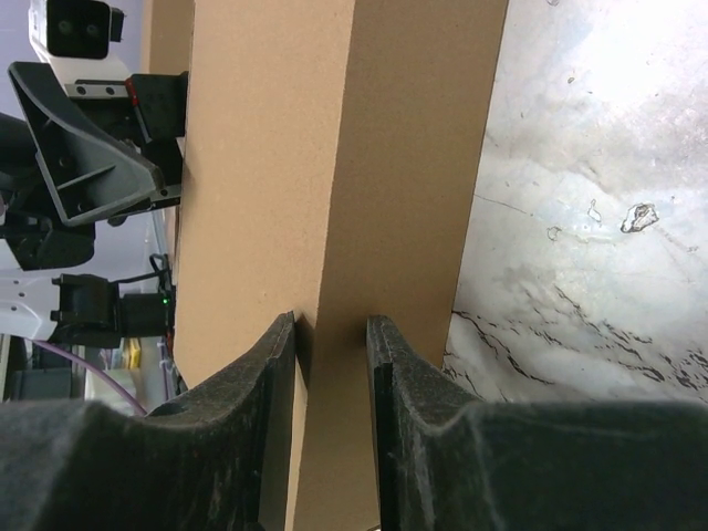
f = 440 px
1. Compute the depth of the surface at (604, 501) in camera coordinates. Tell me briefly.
Estimated at 2.9 cm.
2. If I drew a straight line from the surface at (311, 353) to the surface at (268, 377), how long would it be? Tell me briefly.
About 4.3 cm apart.
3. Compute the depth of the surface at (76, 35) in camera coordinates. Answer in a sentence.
It's roughly 30.2 cm from the lens.
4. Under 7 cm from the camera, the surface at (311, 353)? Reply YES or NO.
NO.
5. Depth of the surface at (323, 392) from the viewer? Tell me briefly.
Somewhere near 14.0 cm.
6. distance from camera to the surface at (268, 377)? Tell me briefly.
About 9.3 cm.
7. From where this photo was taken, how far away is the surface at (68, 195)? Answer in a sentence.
It's about 27.0 cm away.
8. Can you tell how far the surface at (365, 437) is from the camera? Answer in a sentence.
That's 15.7 cm.
